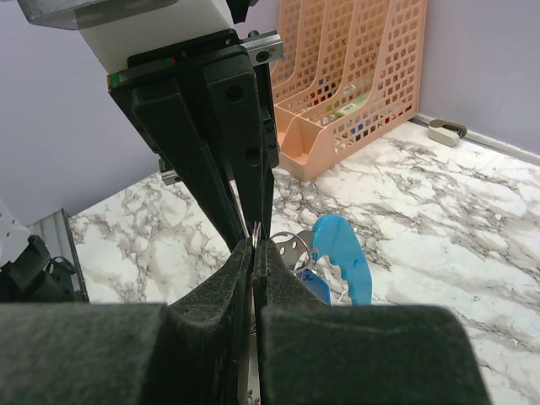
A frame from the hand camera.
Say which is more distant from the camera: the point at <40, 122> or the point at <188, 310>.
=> The point at <40, 122>
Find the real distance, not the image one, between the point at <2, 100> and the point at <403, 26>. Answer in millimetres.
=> About 737 mm
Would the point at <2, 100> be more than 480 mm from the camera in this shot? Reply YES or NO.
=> YES
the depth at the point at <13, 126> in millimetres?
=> About 626 mm
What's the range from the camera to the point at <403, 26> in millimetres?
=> About 587 mm
